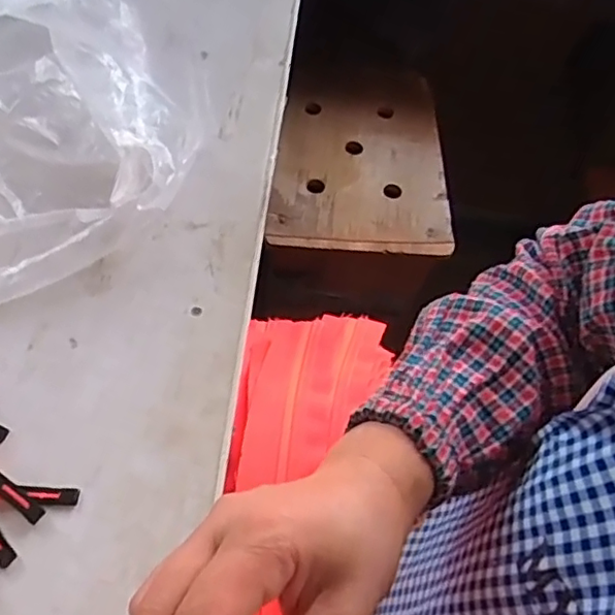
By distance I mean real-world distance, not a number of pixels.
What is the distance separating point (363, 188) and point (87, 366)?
499 millimetres

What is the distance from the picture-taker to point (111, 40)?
1.971 feet

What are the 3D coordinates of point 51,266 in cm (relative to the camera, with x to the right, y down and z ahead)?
(-21.5, -3.4, 49.8)

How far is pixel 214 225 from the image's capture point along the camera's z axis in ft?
1.784

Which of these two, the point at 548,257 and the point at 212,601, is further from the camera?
the point at 548,257

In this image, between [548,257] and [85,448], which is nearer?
[548,257]

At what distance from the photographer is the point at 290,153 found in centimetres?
85.1

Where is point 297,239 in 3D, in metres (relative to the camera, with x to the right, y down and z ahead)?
(-0.013, -0.086, 0.779)

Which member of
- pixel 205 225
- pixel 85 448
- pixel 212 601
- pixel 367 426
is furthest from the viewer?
pixel 205 225

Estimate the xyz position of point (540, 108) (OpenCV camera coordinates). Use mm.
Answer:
(462, -397, 1263)

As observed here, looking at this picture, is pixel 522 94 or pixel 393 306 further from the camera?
pixel 522 94

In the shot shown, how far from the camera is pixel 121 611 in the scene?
38.7 cm

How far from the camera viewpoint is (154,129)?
562 millimetres

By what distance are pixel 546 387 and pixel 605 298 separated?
0.055 m

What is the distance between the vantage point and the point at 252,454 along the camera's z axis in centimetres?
44.7

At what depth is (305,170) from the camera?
83.9 centimetres

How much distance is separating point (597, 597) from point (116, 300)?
1.260ft

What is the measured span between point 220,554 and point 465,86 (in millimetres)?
1150

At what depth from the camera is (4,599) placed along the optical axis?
380mm

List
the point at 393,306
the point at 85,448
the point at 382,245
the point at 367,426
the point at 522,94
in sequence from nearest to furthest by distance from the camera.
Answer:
the point at 367,426 < the point at 85,448 < the point at 382,245 < the point at 393,306 < the point at 522,94

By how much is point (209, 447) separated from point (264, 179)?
0.879 feet

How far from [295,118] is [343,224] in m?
0.209

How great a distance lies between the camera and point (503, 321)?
1.089ft
